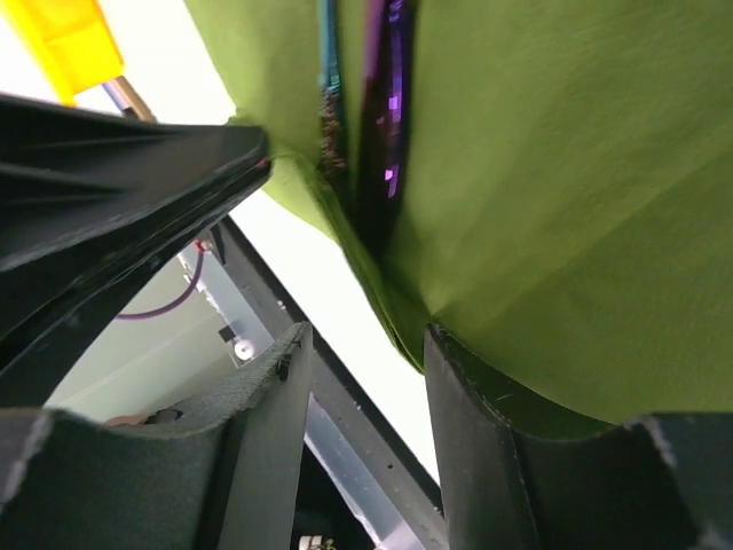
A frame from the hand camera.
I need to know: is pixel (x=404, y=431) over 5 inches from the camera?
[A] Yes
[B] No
[A] Yes
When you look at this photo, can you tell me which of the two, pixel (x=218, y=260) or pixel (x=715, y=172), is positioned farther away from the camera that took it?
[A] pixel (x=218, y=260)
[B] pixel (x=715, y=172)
[A] pixel (x=218, y=260)
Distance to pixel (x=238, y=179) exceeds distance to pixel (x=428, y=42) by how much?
1.1 inches.
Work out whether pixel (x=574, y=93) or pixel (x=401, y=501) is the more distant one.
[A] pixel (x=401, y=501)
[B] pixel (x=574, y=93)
[A] pixel (x=401, y=501)
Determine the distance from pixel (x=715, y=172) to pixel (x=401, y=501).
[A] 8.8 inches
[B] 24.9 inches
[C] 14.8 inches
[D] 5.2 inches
[C] 14.8 inches
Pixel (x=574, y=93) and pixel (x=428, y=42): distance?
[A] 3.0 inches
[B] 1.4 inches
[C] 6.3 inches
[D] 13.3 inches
[B] 1.4 inches
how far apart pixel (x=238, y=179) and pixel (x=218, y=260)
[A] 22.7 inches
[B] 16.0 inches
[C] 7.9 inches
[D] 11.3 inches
[B] 16.0 inches
